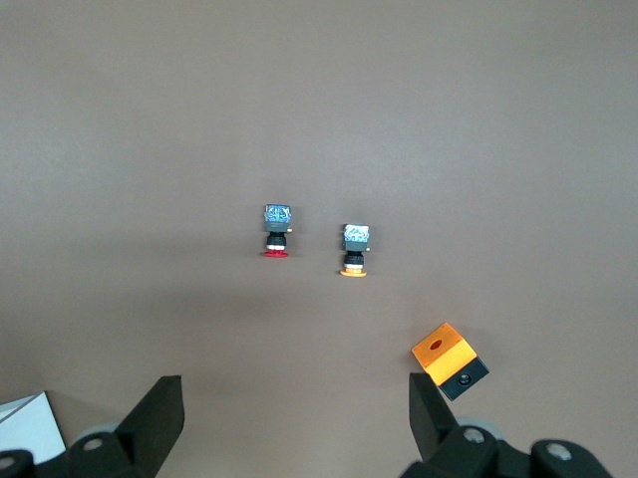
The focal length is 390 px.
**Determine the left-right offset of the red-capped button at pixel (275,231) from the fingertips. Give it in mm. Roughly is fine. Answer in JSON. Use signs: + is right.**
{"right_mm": -52}

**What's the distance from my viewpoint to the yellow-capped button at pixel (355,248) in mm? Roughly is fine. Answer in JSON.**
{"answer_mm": 567}

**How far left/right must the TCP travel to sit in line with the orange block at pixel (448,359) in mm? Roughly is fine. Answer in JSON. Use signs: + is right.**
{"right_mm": 192}

